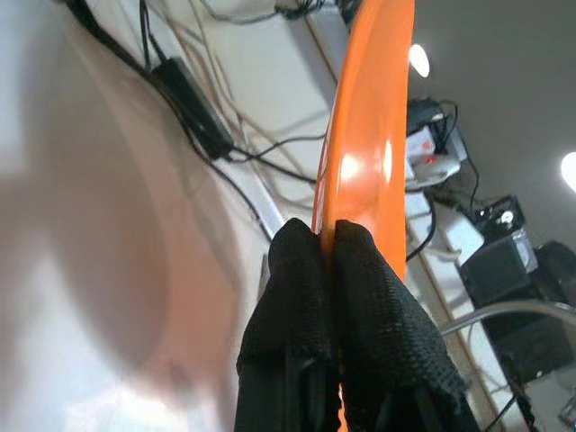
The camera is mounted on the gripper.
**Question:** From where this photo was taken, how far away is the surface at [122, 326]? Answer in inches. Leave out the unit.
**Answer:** 6.7

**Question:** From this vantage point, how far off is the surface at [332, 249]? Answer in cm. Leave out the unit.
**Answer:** 8.7

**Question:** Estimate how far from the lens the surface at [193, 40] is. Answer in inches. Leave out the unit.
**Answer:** 19.0

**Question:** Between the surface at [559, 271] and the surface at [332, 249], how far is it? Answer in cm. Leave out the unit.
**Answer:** 88.1

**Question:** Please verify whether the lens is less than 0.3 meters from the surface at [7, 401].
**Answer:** Yes

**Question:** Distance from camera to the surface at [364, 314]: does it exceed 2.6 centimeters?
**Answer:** Yes

